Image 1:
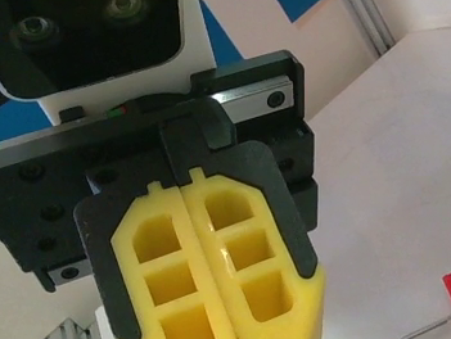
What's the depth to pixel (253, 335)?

The camera is 10.9 cm from pixel (253, 335).

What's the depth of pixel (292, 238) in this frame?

Its depth is about 12.0 cm.

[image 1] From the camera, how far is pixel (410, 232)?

Somewhere near 46.7 cm.

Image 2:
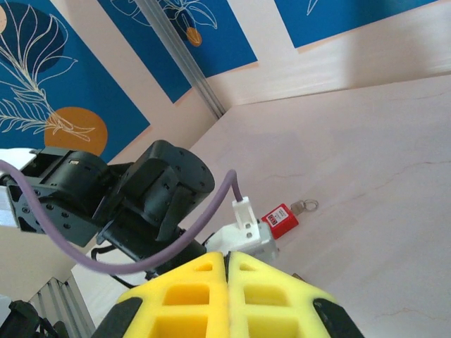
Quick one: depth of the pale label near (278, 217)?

42.7 cm or so.

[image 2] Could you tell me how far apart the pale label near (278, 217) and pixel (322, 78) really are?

The distance is about 41.6 cm.

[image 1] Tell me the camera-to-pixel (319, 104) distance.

Looks like 91.5 cm.

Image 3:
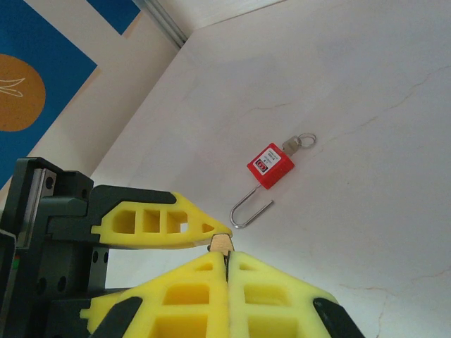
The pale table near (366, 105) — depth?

Maybe 32.0 cm.

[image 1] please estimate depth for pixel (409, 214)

Pixel (409, 214) sits about 49.0 cm away.

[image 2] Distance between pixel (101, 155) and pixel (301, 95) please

Around 58.6 cm.

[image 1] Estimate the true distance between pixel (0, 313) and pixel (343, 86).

approx 68.6 cm

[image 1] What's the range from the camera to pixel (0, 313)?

Close to 77.2 cm.

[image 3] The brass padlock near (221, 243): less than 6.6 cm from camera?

No

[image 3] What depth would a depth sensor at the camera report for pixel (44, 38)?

The camera is 62.3 cm from pixel (44, 38).

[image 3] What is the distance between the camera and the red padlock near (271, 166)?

32.9 cm from the camera.

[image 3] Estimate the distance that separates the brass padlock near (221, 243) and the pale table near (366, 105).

I get 27.8 cm.

